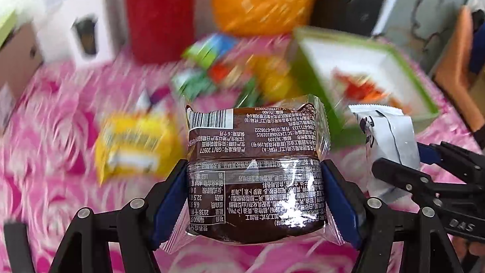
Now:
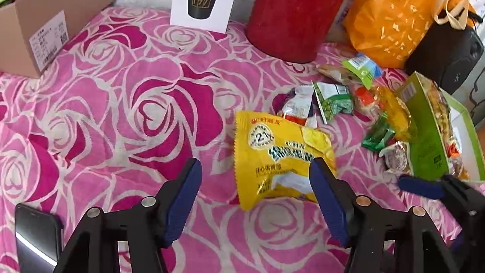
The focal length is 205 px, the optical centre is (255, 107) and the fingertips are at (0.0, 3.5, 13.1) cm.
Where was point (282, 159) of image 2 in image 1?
[114, 146]
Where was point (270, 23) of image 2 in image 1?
[139, 37]
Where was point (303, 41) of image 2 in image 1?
[169, 42]
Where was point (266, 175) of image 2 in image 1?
[105, 160]
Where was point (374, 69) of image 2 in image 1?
[219, 45]
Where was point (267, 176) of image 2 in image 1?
[105, 160]
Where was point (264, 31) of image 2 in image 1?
[140, 45]
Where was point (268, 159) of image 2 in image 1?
[107, 149]
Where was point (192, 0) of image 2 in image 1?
[84, 43]
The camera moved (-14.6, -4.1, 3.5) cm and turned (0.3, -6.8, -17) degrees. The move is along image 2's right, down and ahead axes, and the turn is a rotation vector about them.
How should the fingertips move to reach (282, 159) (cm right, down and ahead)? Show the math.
Match in image 1: (114, 146)
Lens distortion: too large to triangulate
Depth ≈ 15.2 cm
Right of the camera = (x - centre x) * depth / focal length = (282 - 255) * 15.2 / 205 = 2.0 cm
Down from the camera = (y - centre y) * depth / focal length = (159 - 107) * 15.2 / 205 = 3.9 cm
Offset = (right, down, depth) - fingertips = (2.0, 3.9, 15.2) - (0.0, 3.5, 13.1) = (2.0, 0.4, 2.1) cm
Would the fingertips close on that exact spot? no
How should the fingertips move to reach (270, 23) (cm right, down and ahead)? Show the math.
Match in image 1: (139, 37)
Lens distortion: too large to triangulate
Depth ≈ 28.7 cm
Right of the camera ≈ 2.2 cm
Down from the camera ≈ -12.5 cm
Offset = (right, down, depth) - fingertips = (2.2, -12.5, 28.7) - (0.0, 3.5, 13.1) = (2.2, -16.0, 15.6) cm
Would the fingertips close on that exact spot? no
